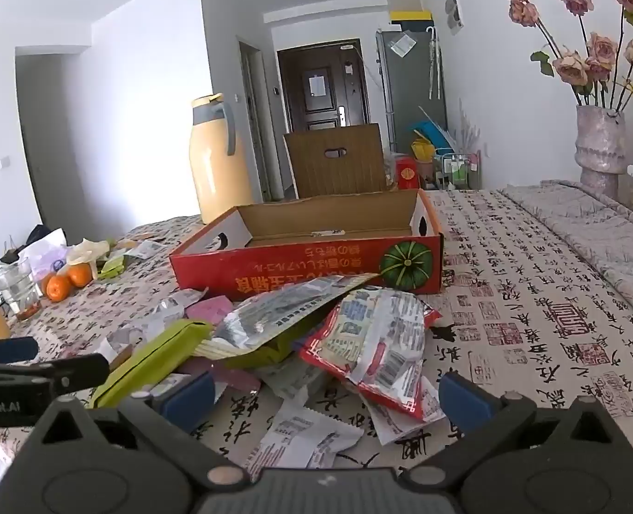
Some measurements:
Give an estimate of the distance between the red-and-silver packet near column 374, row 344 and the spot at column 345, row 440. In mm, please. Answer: 67 mm
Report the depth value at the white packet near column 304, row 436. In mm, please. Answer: 197 mm
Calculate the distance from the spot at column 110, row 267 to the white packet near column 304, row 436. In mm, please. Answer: 564 mm
